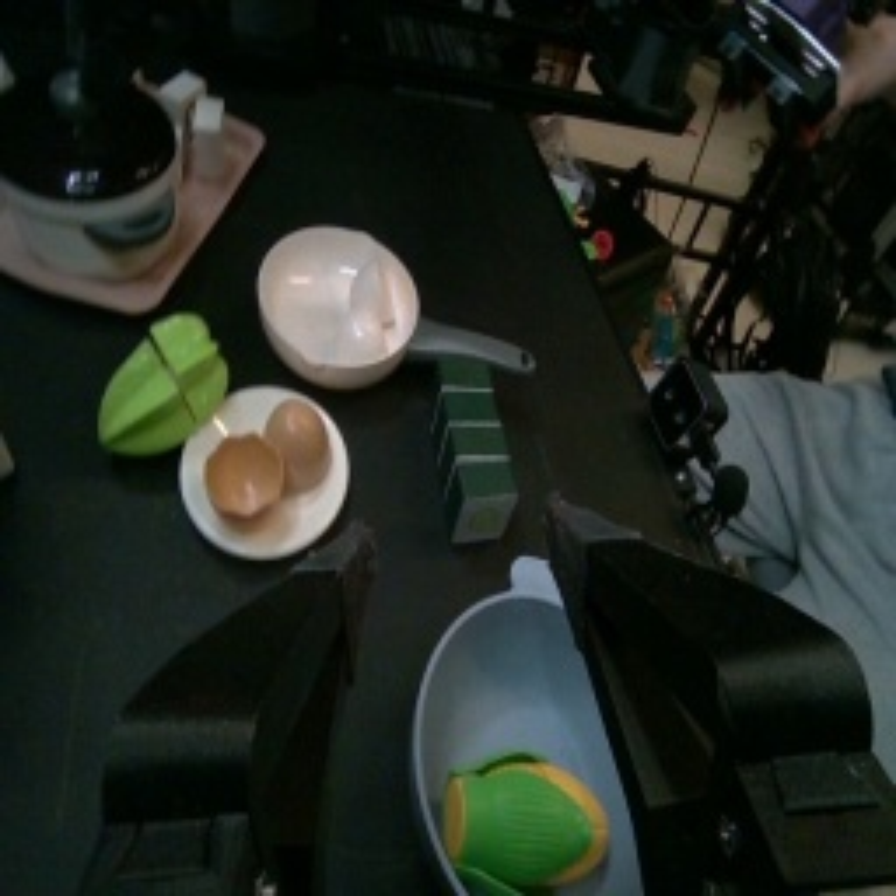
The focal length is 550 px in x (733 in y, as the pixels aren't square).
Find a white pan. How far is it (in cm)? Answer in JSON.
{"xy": [344, 306], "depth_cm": 41.3}
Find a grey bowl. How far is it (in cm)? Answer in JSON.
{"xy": [474, 705], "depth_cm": 28.2}
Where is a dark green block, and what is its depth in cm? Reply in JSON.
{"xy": [467, 453], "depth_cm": 33.7}
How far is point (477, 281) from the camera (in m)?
0.48
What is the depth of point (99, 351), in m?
0.35
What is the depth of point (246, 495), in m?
0.29
